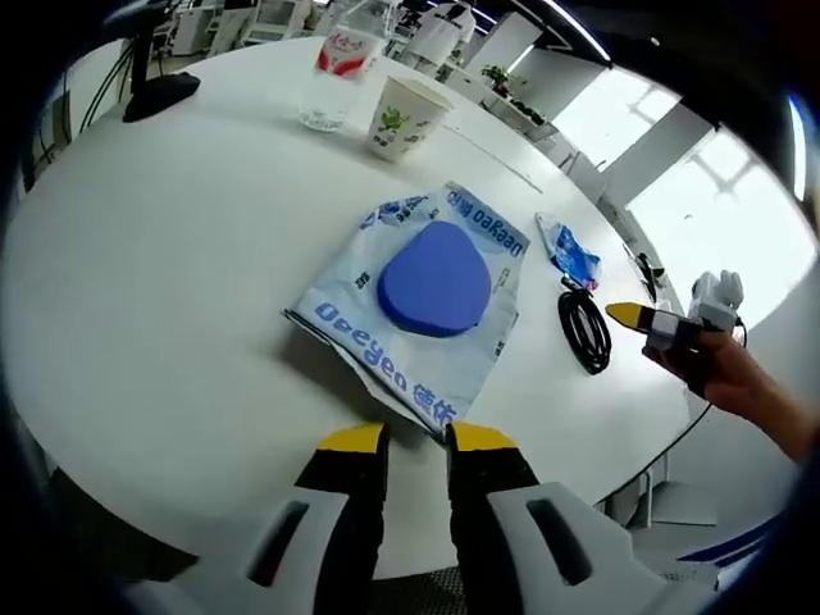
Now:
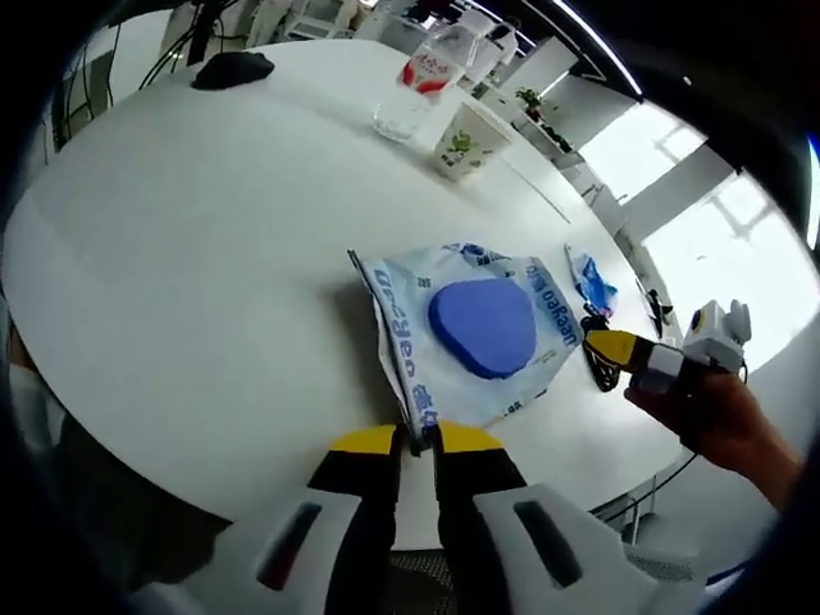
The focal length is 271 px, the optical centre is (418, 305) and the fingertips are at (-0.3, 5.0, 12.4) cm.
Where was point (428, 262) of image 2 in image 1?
[355, 255]
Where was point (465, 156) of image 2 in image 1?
[398, 133]
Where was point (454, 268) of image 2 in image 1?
[381, 241]
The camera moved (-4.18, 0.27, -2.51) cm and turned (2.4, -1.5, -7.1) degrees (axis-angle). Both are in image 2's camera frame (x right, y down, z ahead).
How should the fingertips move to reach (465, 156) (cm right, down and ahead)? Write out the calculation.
Match in image 1: (398, 133)
Lens distortion: too large to triangulate
Depth by eye ≈ 25.1 cm
Right of the camera ≈ 4.9 cm
Down from the camera ≈ -15.6 cm
From the fingertips = (right, down, depth) - fingertips = (4.9, -15.6, 25.1) - (-0.3, 5.0, 12.4) = (5.2, -20.6, 12.7) cm
Between the fingers? no
